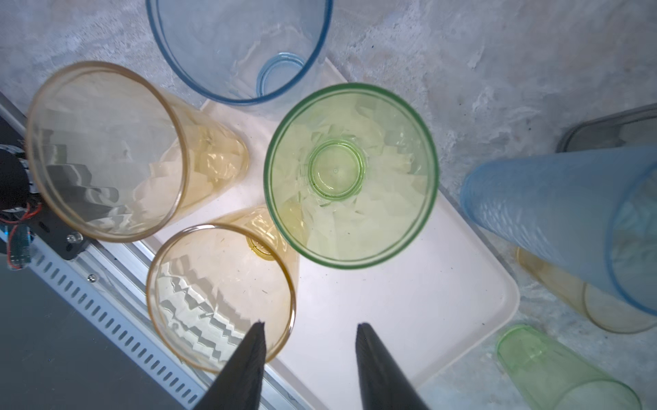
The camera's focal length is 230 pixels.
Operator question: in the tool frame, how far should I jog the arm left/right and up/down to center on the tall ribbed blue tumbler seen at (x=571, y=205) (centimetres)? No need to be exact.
right by 14 cm and up by 3 cm
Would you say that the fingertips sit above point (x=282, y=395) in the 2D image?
yes
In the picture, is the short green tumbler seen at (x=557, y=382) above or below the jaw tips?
below
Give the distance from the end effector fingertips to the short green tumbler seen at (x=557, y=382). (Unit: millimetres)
roughly 255 mm
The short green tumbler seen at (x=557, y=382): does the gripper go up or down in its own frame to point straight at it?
down
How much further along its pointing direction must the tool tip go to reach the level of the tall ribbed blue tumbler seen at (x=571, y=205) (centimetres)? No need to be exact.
roughly 5 cm
